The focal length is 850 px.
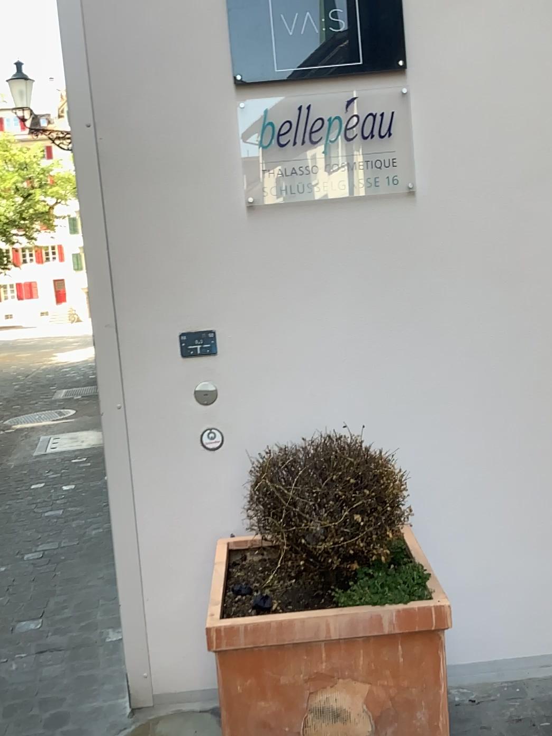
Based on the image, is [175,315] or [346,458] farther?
[175,315]

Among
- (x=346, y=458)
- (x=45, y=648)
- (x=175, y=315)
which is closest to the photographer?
(x=346, y=458)

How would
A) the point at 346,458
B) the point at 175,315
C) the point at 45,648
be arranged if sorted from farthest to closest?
the point at 45,648
the point at 175,315
the point at 346,458

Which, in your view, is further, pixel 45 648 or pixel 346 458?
pixel 45 648

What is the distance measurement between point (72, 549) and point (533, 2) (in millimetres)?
3168

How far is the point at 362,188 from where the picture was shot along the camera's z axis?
249 cm

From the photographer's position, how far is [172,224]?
250cm

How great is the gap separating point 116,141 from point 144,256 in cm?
34

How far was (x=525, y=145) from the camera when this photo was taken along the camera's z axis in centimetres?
249

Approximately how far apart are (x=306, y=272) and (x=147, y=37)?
0.82 meters

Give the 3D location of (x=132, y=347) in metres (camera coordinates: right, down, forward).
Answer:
(-0.43, -0.06, 2.54)

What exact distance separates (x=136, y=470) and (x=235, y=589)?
0.52m

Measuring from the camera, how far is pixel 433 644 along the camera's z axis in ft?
6.50

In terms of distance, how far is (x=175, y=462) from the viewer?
101 inches

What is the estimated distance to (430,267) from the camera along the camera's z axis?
2.52 m

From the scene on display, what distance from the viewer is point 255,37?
2432 mm

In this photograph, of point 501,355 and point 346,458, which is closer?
point 346,458

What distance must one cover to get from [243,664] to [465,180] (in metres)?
1.49

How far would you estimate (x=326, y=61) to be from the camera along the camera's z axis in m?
2.43

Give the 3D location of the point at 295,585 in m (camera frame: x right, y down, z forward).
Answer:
(0.05, 0.54, 2.11)

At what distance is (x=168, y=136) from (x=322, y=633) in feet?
4.75

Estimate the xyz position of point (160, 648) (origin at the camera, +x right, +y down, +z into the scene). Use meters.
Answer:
(-0.35, 0.85, 2.60)

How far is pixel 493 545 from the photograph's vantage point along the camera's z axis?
2611 mm
